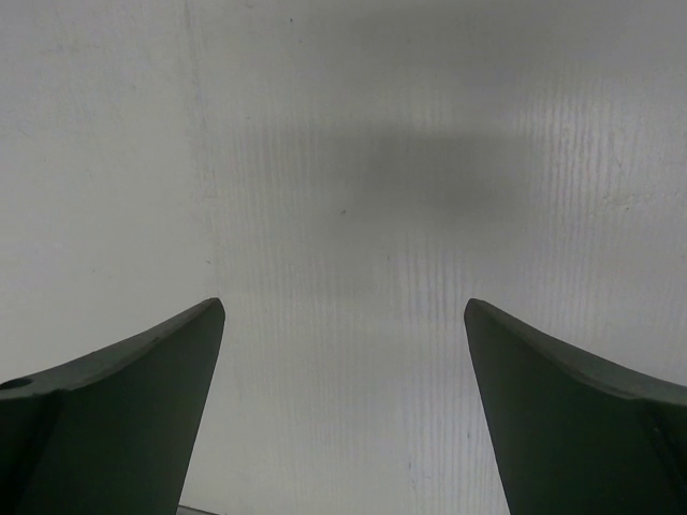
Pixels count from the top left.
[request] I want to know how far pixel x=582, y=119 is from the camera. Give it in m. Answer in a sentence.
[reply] The distance between the camera and pixel x=582, y=119 comes out to 0.192 m.
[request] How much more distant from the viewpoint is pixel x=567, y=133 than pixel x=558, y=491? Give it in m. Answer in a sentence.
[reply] From the viewpoint, pixel x=567, y=133 is farther than pixel x=558, y=491 by approximately 0.110 m.
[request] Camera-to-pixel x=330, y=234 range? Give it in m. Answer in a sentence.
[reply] The depth at pixel x=330, y=234 is 0.244 m.
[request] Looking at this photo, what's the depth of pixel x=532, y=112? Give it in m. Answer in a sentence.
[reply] Relative to the camera, pixel x=532, y=112 sits at a depth of 0.197 m.
